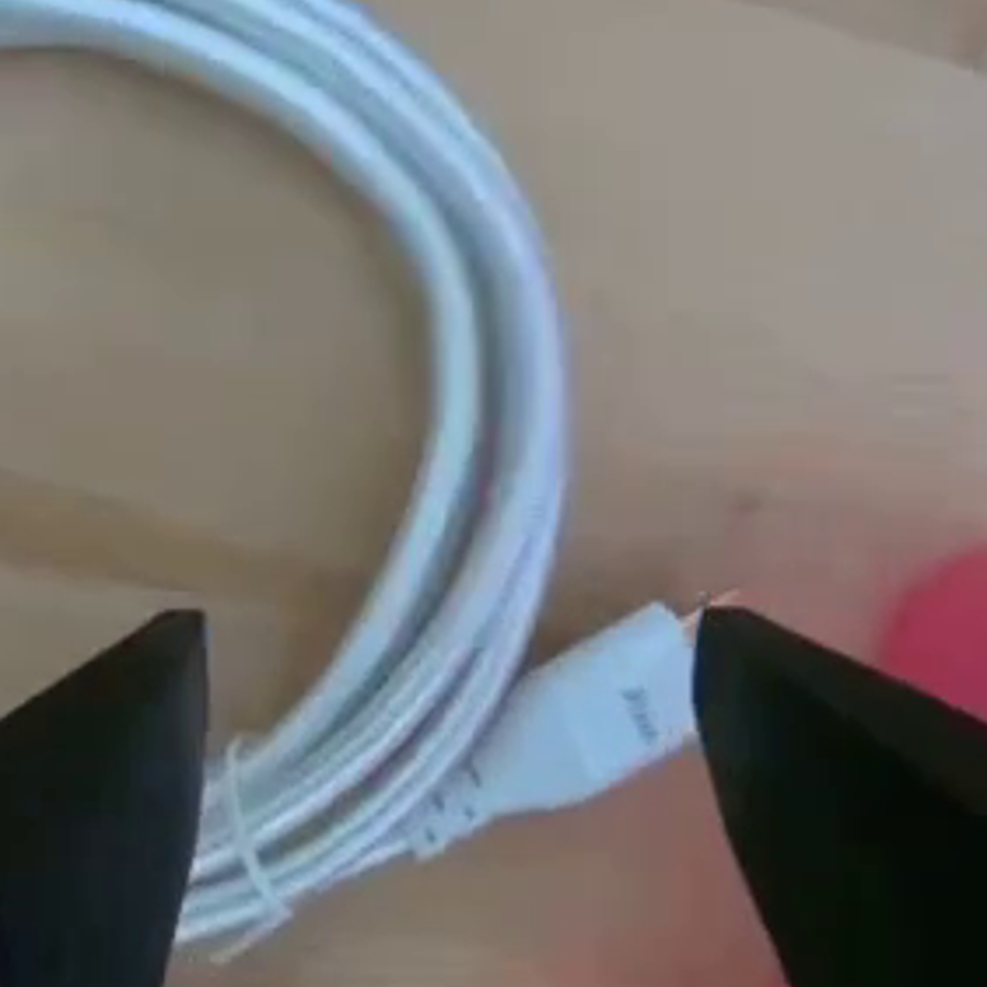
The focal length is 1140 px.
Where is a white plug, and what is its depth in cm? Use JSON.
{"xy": [593, 722], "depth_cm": 15.8}
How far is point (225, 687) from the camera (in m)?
0.161
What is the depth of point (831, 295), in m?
0.165
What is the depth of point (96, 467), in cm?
15.3
